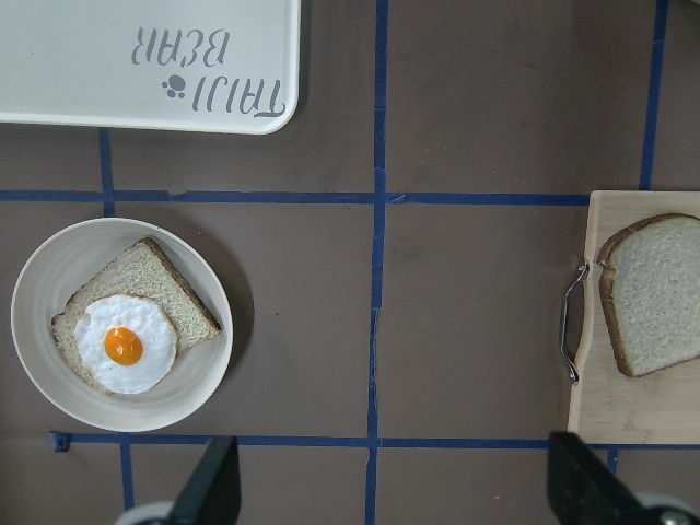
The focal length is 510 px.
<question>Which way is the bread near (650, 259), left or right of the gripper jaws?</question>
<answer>Right</answer>
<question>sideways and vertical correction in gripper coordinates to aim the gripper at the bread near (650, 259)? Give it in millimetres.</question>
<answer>Right: 244 millimetres, up: 29 millimetres</answer>
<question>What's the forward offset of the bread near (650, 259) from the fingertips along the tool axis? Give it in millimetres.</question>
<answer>284 millimetres</answer>
